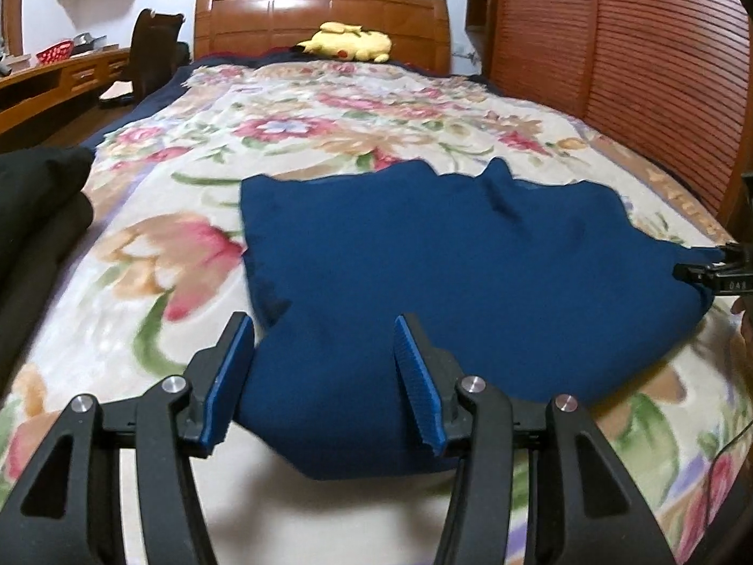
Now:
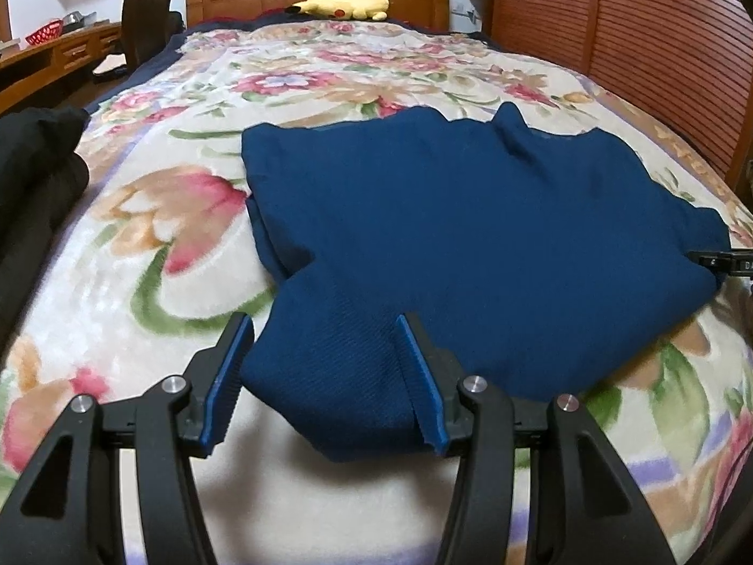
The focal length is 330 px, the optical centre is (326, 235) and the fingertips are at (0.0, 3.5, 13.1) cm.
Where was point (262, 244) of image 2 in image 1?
[256, 298]
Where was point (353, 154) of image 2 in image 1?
[345, 209]
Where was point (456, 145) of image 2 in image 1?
[445, 201]
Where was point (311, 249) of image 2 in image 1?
[302, 302]
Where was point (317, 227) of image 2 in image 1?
[309, 282]
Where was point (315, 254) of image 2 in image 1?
[306, 306]
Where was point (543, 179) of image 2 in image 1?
[526, 238]
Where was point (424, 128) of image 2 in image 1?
[414, 184]
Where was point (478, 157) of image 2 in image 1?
[465, 212]
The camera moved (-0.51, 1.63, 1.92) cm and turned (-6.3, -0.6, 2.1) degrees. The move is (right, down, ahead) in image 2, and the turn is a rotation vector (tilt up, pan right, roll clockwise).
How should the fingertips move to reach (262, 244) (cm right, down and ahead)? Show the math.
Same point in image 1: (256, 298)
Lens distortion: too large to triangulate
Depth by eye: about 21.0 cm
Right of the camera = (x - centre x) * depth / focal length = (262 - 326) * 21.0 / 330 = -4.1 cm
Down from the camera = (y - centre y) * depth / focal length = (244 - 235) * 21.0 / 330 = 0.6 cm
Offset = (right, down, depth) - fingertips = (-4.1, 0.6, 21.0) - (0.0, 3.5, 13.1) = (-4.1, -2.9, 7.9) cm
Would the fingertips close on that exact spot? no
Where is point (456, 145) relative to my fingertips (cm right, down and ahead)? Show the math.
Same point in image 1: (445, 201)
Lens distortion: too large to triangulate
Depth by eye: about 29.0 cm
Right of the camera: about 12.5 cm
Down from the camera: about -8.6 cm
Offset = (right, down, depth) - fingertips = (12.5, -8.6, 29.0) - (0.0, 3.5, 13.1) = (12.5, -12.1, 15.9) cm
Would the fingertips close on that exact spot? no
